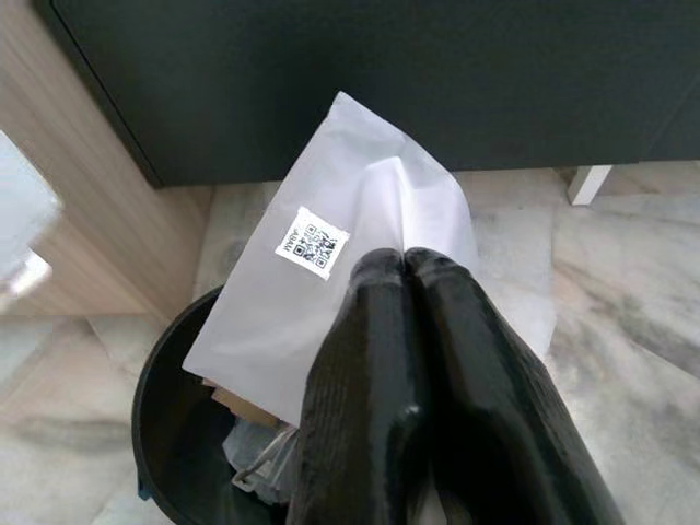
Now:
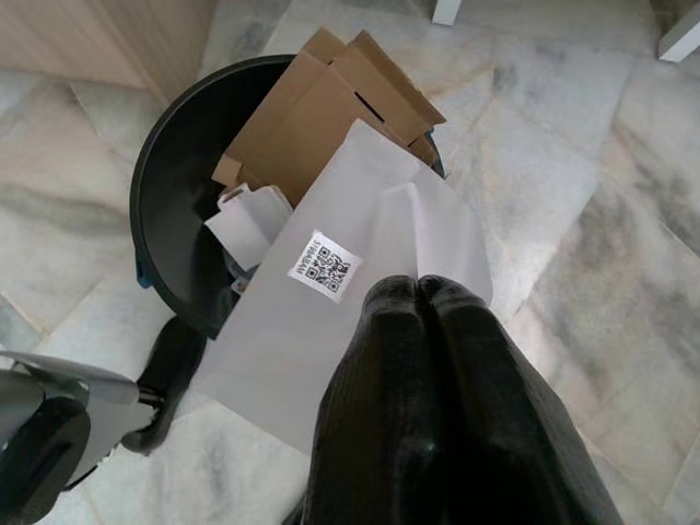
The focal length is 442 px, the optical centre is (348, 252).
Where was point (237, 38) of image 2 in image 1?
[224, 256]
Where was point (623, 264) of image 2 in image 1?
[606, 385]
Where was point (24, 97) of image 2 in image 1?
[49, 337]
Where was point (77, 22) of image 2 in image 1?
[93, 277]
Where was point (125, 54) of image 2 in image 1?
[130, 291]
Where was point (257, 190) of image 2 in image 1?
hidden
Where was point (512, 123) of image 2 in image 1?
hidden
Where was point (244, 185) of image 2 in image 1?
hidden
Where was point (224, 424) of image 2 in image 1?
out of view
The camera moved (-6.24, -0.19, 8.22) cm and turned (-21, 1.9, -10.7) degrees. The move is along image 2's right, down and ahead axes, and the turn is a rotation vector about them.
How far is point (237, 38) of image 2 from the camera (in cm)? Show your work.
Match in image 1: (224, 256)
Lens distortion: small
With the camera's turn undone = (224, 256) rotated by (21, -1.9, 10.7) degrees = (215, 59)
Shift in x = 215 − 237 = -22 px
Pixels from centre = 215 − 348 = -133 px
Depth = (focal length × move right − pixels from centre × move ahead) ÷ shift = (442 × (-6.24) − (-133) × 8.22) ÷ (-22) = (-2758.08 − (-1093.26)) ÷ (-22) = -1664.82 ÷ (-22) = 75.7 cm
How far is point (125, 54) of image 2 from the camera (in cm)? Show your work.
Match in image 1: (130, 291)
Lens distortion: small
With the camera's turn undone = (130, 291) rotated by (21, -1.9, 10.7) degrees = (111, 79)
Shift in y = 79 − 54 = 25 px
Pixels from centre = 79 − 252 = -173 px
Depth = (focal length × move down − pixels from centre × move ahead) ÷ shift = (442 × (-0.19) − (-173) × 8.22) ÷ 25 = (-83.98 − (-1422.06)) ÷ 25 = 1338.08 ÷ 25 = 53.5 cm
